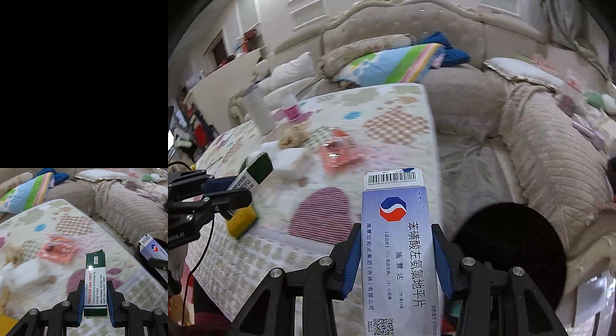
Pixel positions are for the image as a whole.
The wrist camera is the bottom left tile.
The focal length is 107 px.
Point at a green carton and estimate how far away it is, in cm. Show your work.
Location: (95, 283)
Edge pixels: (84, 283), (106, 283)
Span in the image = 106 - 84 = 22 px
Real span ≈ 2.3 cm
Depth = focal length * real span / span in the image = 107 * 2.3 / 22 = 11.2 cm
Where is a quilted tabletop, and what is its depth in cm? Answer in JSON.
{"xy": [55, 226], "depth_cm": 32.7}
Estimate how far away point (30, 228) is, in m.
0.316
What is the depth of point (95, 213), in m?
1.194
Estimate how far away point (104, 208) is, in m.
1.052
